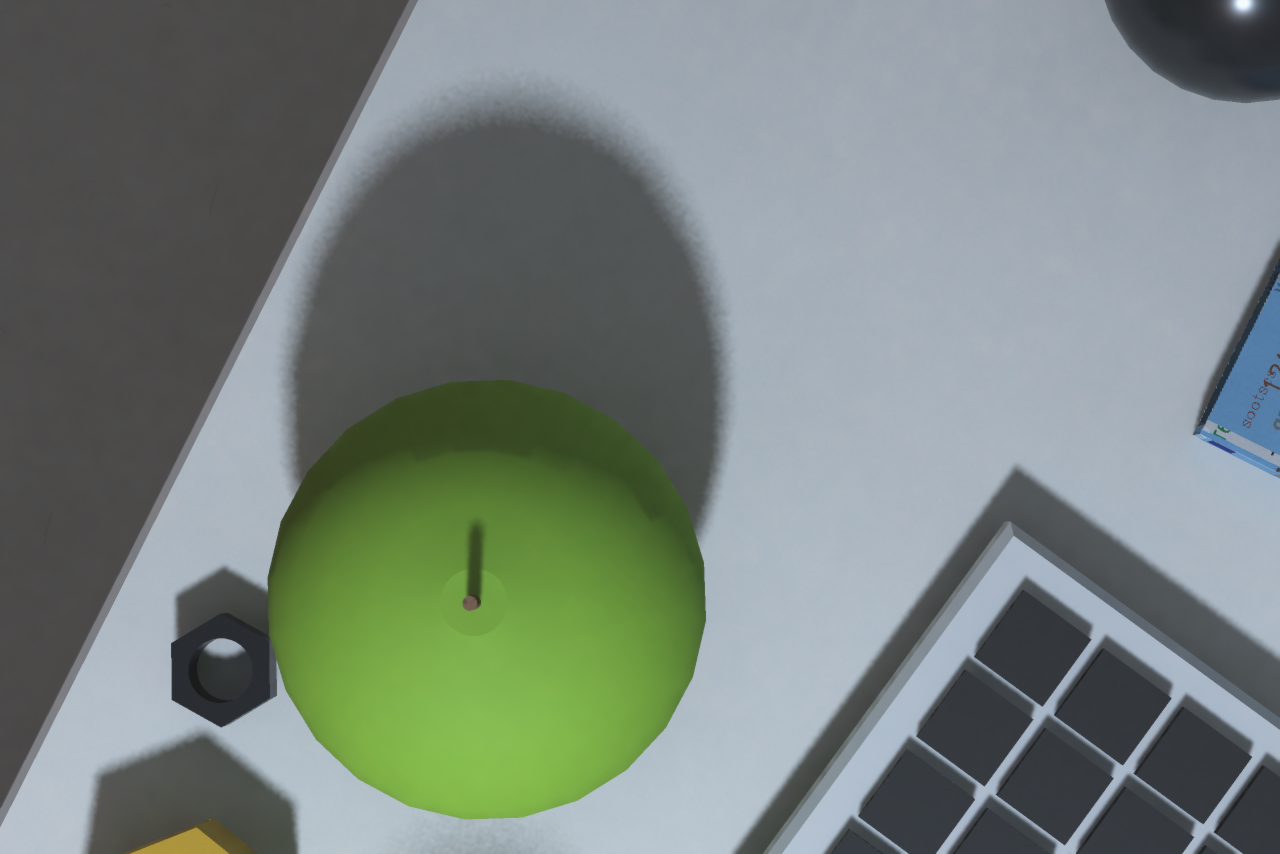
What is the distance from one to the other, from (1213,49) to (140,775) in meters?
0.251

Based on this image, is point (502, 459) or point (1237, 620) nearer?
point (502, 459)

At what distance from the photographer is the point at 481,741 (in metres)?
0.511

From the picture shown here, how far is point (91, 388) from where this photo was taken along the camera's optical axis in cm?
135.0

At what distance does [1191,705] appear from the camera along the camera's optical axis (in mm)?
564

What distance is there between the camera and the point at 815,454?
22.87 inches

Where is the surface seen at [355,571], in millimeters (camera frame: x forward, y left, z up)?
(511, 50, -25)

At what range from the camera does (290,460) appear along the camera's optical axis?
0.582 meters

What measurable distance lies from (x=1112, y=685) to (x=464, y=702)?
0.133m

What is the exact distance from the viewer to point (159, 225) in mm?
1353

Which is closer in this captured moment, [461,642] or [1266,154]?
[461,642]

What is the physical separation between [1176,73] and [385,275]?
160 mm

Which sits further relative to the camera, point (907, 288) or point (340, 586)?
point (907, 288)

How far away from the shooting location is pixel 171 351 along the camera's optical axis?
135.1 centimetres

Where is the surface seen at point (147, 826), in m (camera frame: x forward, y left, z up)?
(0.580, 0.098, -0.079)

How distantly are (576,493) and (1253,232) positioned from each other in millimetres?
158

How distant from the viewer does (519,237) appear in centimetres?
58.3

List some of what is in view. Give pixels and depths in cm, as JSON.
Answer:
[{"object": "nut", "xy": [192, 686], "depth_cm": 57.1}]
